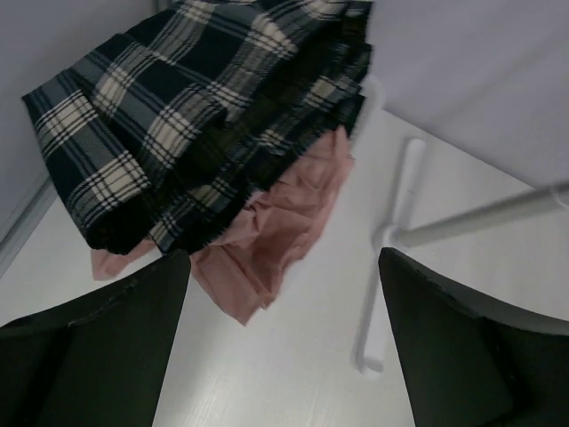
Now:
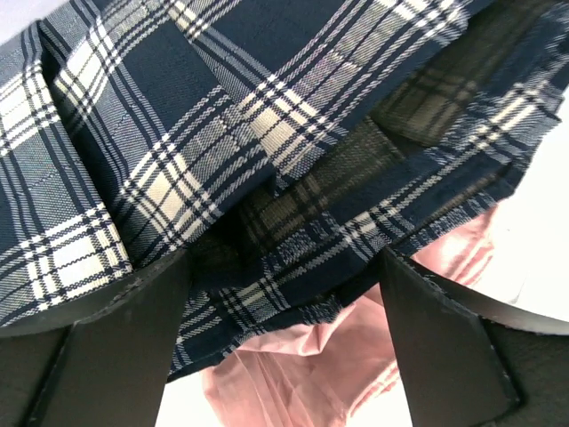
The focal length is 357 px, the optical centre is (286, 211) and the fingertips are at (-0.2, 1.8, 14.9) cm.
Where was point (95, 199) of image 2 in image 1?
[123, 149]
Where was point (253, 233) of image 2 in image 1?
[212, 153]
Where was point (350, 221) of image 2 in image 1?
[261, 136]
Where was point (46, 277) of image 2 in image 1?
[103, 190]
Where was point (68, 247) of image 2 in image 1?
[112, 174]
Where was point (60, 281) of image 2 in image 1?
[111, 190]
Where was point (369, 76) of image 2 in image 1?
[258, 76]
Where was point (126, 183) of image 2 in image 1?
[146, 137]
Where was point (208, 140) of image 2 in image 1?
[193, 103]
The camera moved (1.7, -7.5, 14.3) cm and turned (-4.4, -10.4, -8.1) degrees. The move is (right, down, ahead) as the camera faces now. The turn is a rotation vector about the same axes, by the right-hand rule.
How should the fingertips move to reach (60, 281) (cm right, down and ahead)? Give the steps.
In image 1: (111, 190)
Lens distortion: small
With the camera's turn undone = (111, 190) rotated by (4.4, 10.4, 8.1) degrees = (190, 146)
Shift in y = 146 - 281 = -135 px
Pixels from centre = 146 - 211 = -65 px
Depth = (focal length * move down - pixels from centre * move ahead) / shift = (357 * (-7.5) - (-65) * 14.3) / (-135) = (-2677.5 - (-929.5)) / (-135) = -1748 / (-135) = 12.9 cm
Right of the camera = (x - centre x) * depth / focal length = (60 - 286) * 12.9 / 357 = -8.2 cm
Down from the camera = (y - centre y) * depth / focal length = (281 - 211) * 12.9 / 357 = 2.5 cm
Offset = (right, down, depth) - fingertips = (-8.2, 2.5, 12.9) - (-0.2, 1.8, 14.9) = (-8.0, 0.7, -2.0) cm
Between the fingers? no
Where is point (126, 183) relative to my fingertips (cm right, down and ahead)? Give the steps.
In image 1: (146, 137)
Lens distortion: small
With the camera's turn undone = (146, 137) rotated by (4.4, 10.4, 8.1) degrees = (227, 98)
Shift in x = 227 - 126 = 101 px
Pixels from centre = 227 - 286 = -59 px
Depth = (focal length * move right - pixels from centre * move ahead) / shift = (357 * 1.7 - (-59) * 14.3) / 101 = (606.9 - (-843.7)) / 101 = 1450.6 / 101 = 14.4 cm
Right of the camera = (x - centre x) * depth / focal length = (126 - 286) * 14.4 / 357 = -6.5 cm
Down from the camera = (y - centre y) * depth / focal length = (183 - 211) * 14.4 / 357 = -1.1 cm
Offset = (right, down, depth) - fingertips = (-6.5, -1.1, 14.4) - (-0.2, 1.8, 14.9) = (-6.3, -2.9, -0.5) cm
Between the fingers? no
